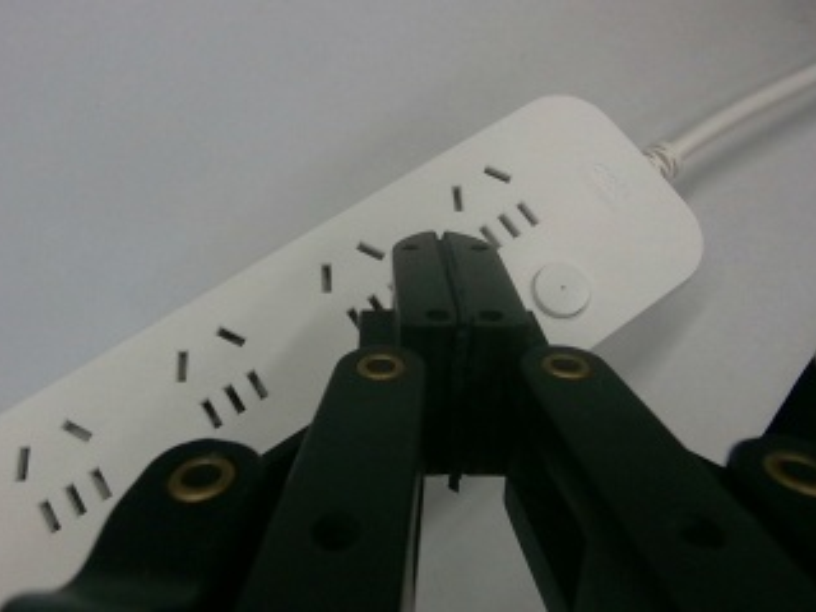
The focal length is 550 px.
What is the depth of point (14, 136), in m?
0.190
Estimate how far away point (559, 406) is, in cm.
6.3
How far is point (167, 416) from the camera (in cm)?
13.2
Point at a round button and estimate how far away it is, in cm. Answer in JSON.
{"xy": [559, 286], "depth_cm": 14.2}
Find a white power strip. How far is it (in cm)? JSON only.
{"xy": [549, 187], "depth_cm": 15.2}
